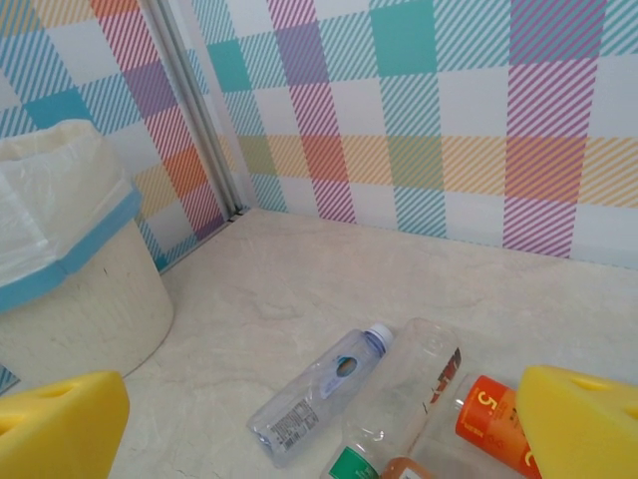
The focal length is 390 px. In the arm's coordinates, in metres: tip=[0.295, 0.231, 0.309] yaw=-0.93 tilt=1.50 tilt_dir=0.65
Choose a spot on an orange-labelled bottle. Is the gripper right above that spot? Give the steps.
Orange-labelled bottle: at (490, 419)
Going straight down, the gripper lands: below the image
Offset right in the image ≈ 0.094 m
Offset up in the image ≈ 0.136 m
Image right, in the arm's axes = (cos(yaw), sin(yaw)) = (cos(-0.93), sin(-0.93)) = (0.598, -0.802)
Image up, in the arm's axes = (-sin(yaw), cos(yaw)) = (0.802, 0.598)
Move = offset right × image right + offset up × image up = 0.094 × (0.598, -0.802) + 0.136 × (0.802, 0.598) = (0.165, 0.006) m
Target = tip + move = (0.295, 0.231) + (0.165, 0.006) = (0.460, 0.237) m
Length of the move = √(0.165² + 0.006²) = 0.165 m
Lined up (within 0.02 m)? 0.165 ≥ 0.02, so no
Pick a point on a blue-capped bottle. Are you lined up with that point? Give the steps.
Blue-capped bottle: at (319, 394)
Going straight down, the gripper lands: below the image
Offset right in the image ≈ -0.051 m
Offset up in the image ≈ 0.191 m
Image right, in the arm's axes = (cos(yaw), sin(yaw)) = (cos(-0.93), sin(-0.93)) = (0.598, -0.802)
Image up, in the arm's axes = (-sin(yaw), cos(yaw)) = (0.802, 0.598)
Move = offset right × image right + offset up × image up = -0.051 × (0.598, -0.802) + 0.191 × (0.802, 0.598) = (0.123, 0.155) m
Target = tip + move = (0.295, 0.231) + (0.123, 0.155) = (0.418, 0.386) m
Length of the move = √(0.123² + 0.155²) = 0.198 m
Lined up (within 0.02 m)? 0.198 ≥ 0.02, so no
